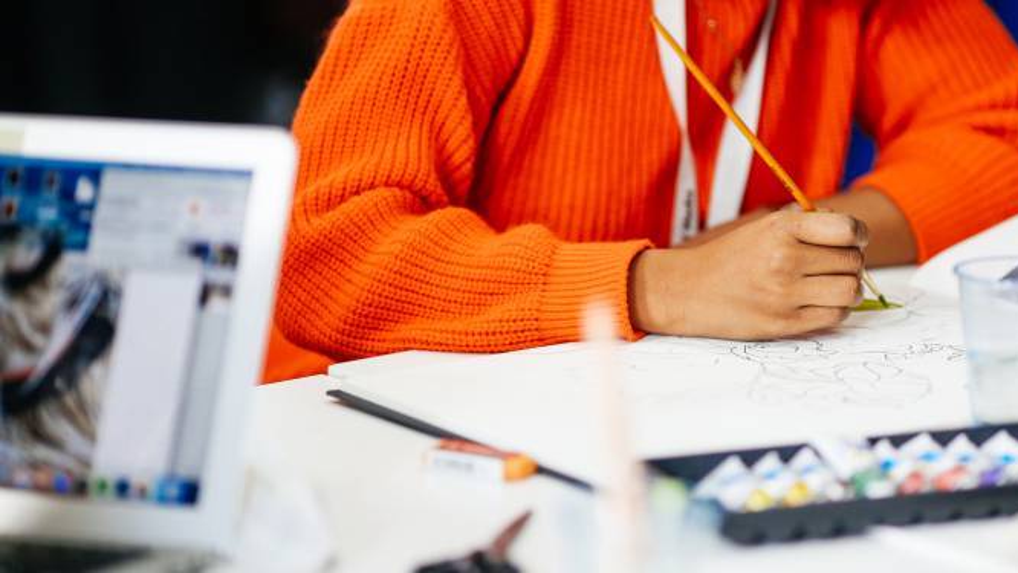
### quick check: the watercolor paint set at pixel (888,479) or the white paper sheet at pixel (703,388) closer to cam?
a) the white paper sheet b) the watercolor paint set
b) the watercolor paint set

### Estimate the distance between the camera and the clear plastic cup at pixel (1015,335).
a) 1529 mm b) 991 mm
b) 991 mm

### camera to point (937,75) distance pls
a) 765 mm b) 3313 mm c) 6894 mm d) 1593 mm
d) 1593 mm

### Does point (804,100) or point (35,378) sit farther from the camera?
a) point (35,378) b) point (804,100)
b) point (804,100)

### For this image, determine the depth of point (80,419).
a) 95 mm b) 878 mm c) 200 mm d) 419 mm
b) 878 mm

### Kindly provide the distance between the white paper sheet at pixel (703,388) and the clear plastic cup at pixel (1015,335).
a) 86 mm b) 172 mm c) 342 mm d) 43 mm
b) 172 mm

